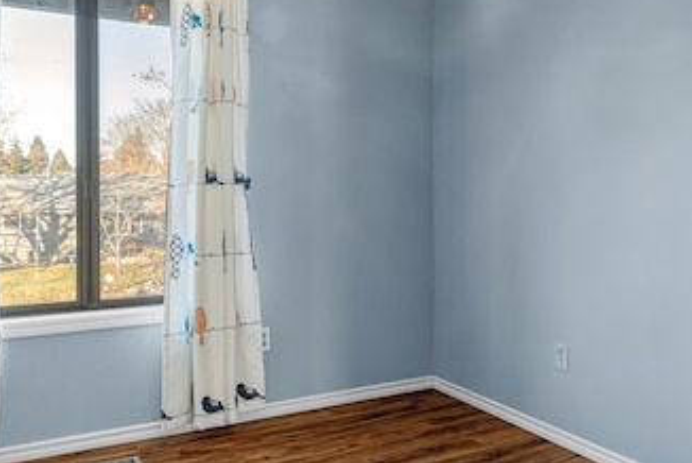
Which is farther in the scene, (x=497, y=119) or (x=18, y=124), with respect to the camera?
(x=497, y=119)

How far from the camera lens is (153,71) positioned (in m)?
3.18

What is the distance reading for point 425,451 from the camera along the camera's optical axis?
9.98 feet

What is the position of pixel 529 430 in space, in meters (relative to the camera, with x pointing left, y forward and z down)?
(-0.93, 3.29, 1.00)

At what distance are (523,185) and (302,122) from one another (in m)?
1.25

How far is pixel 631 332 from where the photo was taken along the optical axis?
9.13 ft

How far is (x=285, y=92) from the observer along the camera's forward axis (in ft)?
11.2

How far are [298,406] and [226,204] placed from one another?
123cm

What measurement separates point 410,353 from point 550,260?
116cm

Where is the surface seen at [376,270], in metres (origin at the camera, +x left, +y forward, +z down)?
(-0.18, 3.78, 0.23)

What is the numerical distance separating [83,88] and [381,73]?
5.52 feet

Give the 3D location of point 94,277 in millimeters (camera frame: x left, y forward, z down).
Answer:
(1250, 3095, 219)

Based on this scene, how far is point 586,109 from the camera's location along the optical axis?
9.62ft

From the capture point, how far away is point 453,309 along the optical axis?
3.82 m

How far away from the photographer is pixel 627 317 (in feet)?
9.18

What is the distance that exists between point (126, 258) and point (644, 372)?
248cm

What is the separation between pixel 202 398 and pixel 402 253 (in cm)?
145

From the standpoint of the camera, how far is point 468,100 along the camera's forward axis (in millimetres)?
3632

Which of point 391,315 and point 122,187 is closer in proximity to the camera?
point 122,187

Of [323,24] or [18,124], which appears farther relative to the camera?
[323,24]

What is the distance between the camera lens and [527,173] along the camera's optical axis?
3.28 meters
